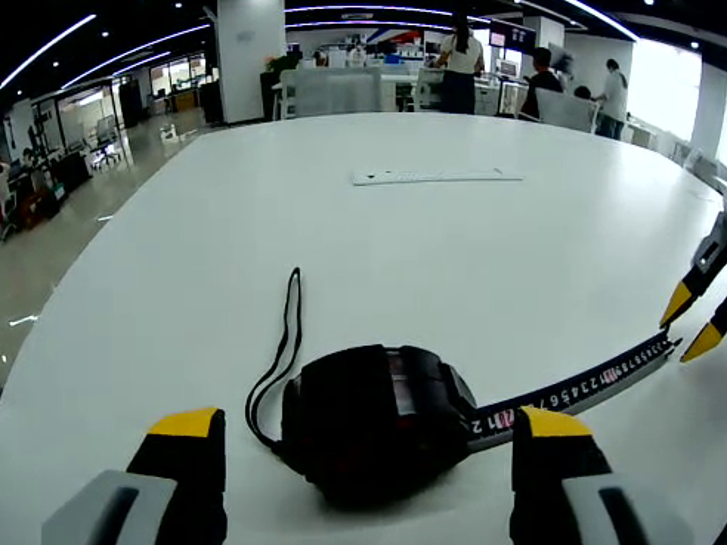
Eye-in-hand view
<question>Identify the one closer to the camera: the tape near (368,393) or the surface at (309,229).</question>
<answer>tape near (368,393)</answer>
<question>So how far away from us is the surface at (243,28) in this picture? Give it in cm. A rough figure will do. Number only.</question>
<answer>374</answer>
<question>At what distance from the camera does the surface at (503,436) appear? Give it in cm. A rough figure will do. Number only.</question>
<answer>15</answer>
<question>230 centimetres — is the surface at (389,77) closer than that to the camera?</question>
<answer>No</answer>
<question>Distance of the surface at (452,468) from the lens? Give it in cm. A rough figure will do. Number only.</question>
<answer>15</answer>
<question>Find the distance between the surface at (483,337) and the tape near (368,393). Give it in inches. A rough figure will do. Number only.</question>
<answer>6</answer>
